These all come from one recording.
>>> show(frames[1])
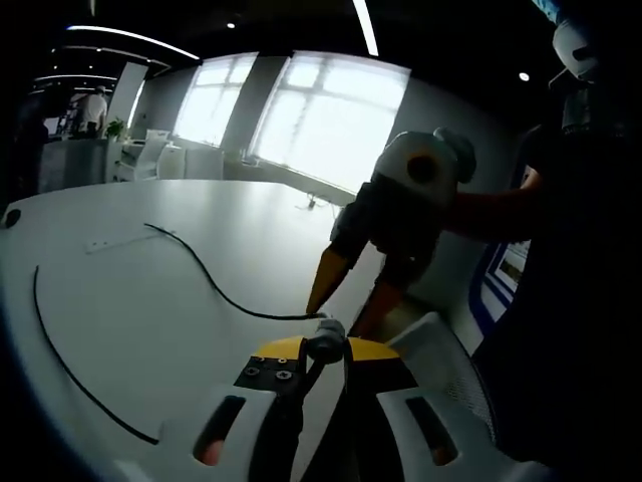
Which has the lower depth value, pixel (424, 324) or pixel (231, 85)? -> Pixel (424, 324)
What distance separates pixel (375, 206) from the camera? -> 0.18m
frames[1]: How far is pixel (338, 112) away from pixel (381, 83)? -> 0.72m
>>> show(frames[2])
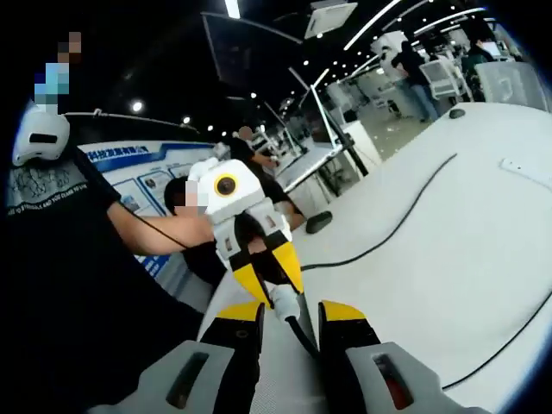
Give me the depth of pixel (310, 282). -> 0.41m
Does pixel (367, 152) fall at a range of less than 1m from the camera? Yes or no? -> No
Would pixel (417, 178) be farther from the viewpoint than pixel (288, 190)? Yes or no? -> No
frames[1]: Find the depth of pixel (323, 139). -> 2.50m
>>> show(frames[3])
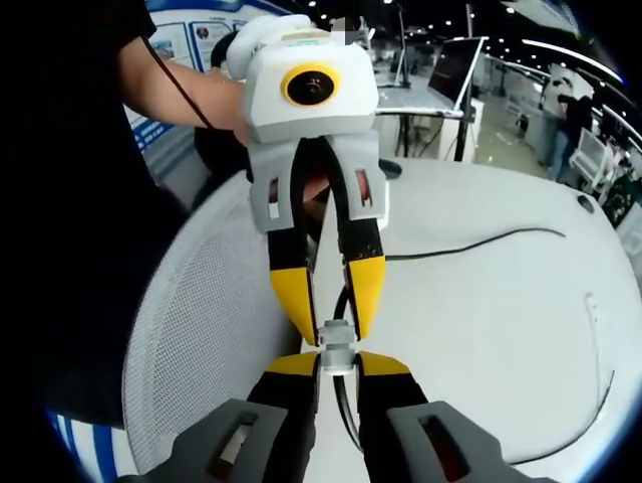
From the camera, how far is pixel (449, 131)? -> 1.48m
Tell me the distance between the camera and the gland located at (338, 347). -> 0.11m
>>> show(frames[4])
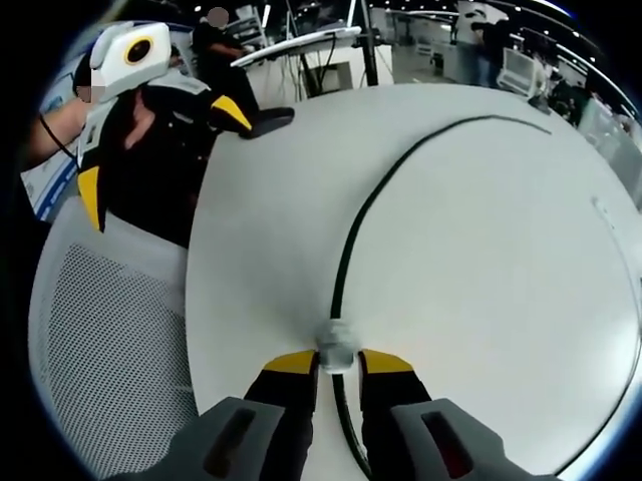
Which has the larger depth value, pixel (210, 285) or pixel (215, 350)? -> Pixel (210, 285)
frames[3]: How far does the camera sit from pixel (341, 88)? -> 0.08m
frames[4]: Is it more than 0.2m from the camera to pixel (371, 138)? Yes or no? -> Yes
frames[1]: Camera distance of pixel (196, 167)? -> 1.52m
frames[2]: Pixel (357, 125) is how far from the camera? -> 1.72m
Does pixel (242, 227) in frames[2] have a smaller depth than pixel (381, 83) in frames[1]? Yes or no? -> Yes
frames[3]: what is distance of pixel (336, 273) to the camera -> 0.32m
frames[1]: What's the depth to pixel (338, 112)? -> 2.36m
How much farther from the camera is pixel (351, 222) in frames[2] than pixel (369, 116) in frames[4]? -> 0.20m
